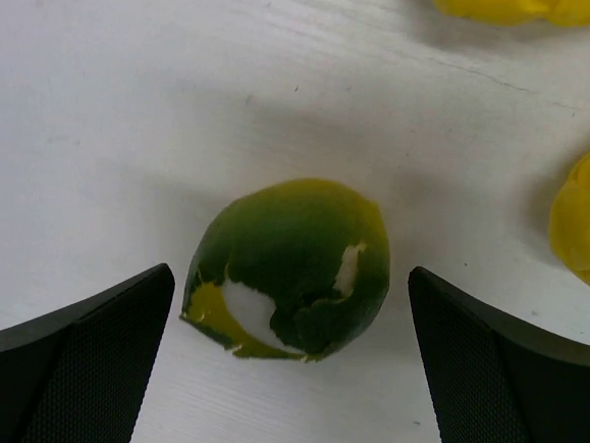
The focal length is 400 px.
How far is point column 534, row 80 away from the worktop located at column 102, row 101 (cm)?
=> About 16.5 centimeters.
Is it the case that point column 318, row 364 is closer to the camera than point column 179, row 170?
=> No.
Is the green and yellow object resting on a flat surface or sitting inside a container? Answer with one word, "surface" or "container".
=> surface
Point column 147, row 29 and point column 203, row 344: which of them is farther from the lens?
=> Point column 203, row 344.
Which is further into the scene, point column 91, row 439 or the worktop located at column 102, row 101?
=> The worktop located at column 102, row 101.
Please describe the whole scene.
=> A rounded, lumpy object, mostly dark green with yellow and whitish patches, rests on a pale, scuffed surface between two black gripper fingers. Parts of yellow objects show at the top right and along the right edge of the photo. The left side of the surface is mostly bare.
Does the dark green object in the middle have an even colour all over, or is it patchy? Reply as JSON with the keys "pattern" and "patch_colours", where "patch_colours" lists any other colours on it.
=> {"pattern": "patchy", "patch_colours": ["yellow", "white"]}
